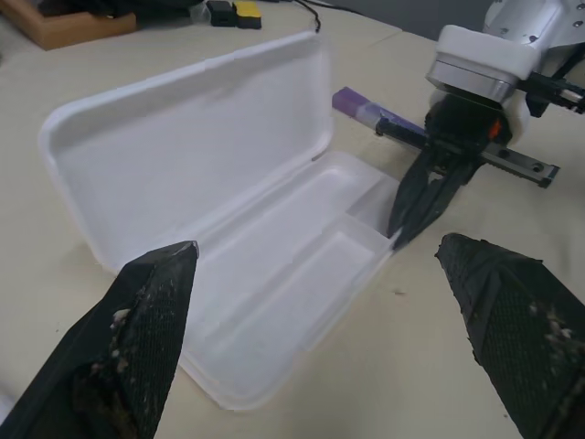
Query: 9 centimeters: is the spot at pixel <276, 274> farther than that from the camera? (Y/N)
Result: Y
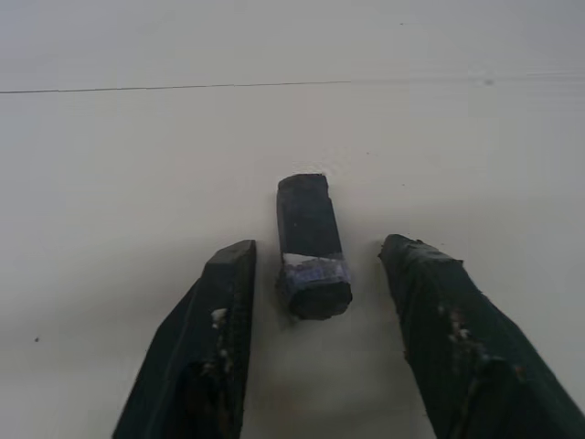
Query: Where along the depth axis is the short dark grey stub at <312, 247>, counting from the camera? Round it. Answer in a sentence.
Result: The range from the camera to the short dark grey stub at <312, 247> is 9 centimeters.
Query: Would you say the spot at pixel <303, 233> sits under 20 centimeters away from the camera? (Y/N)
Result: Y
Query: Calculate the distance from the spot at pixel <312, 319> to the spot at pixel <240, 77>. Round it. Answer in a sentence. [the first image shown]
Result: Between the spot at pixel <312, 319> and the spot at pixel <240, 77>, the distance is 15 centimeters.
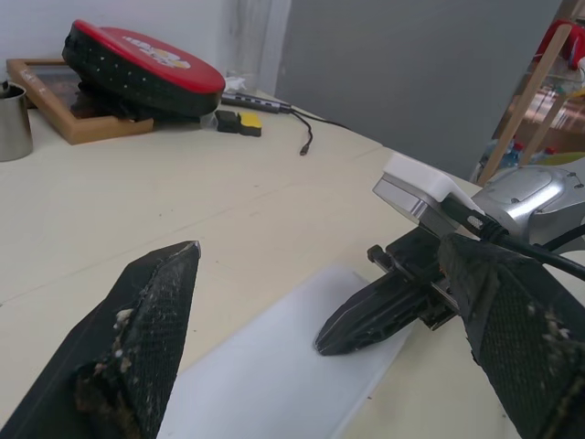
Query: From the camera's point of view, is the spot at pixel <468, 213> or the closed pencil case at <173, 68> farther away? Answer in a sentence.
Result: Between the closed pencil case at <173, 68> and the spot at pixel <468, 213>, the one lying at greater depth is the closed pencil case at <173, 68>.
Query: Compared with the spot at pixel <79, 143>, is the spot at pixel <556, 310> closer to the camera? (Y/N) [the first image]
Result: Y
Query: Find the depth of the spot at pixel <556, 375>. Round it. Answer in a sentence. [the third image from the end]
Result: The spot at pixel <556, 375> sits 6 centimeters from the camera.
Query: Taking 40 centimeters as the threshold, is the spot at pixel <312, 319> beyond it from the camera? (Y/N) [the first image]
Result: N
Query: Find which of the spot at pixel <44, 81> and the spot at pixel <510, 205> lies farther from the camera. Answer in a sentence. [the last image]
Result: Between the spot at pixel <44, 81> and the spot at pixel <510, 205>, the one lying at greater depth is the spot at pixel <44, 81>.
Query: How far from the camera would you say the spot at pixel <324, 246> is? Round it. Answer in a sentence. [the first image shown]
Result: The spot at pixel <324, 246> sits 24 centimeters from the camera.
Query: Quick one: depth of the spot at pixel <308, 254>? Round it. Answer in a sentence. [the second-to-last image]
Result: Relative to the camera, the spot at pixel <308, 254> sits at a depth of 9 centimeters.
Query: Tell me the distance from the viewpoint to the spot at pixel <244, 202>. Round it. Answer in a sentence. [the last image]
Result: The camera's distance to the spot at pixel <244, 202> comes out to 43 centimeters.
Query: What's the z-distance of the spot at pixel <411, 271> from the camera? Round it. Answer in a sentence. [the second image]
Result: The scene depth at the spot at pixel <411, 271> is 9 centimeters.
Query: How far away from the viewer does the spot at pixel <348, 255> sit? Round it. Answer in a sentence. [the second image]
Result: The camera is separated from the spot at pixel <348, 255> by 11 centimeters.
